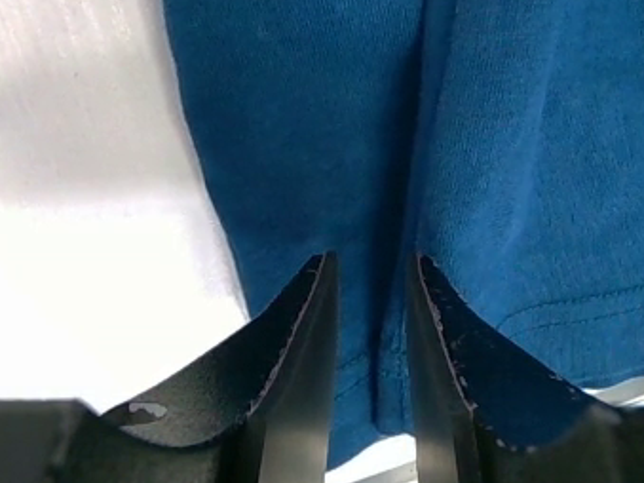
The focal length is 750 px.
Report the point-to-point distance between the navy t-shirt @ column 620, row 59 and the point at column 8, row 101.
Approximately 0.127 meters
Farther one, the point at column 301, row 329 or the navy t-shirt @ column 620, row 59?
The navy t-shirt @ column 620, row 59
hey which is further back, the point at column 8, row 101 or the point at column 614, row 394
The point at column 614, row 394
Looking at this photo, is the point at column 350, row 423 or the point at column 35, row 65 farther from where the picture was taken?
The point at column 350, row 423
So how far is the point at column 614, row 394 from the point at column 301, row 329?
Approximately 0.142 meters
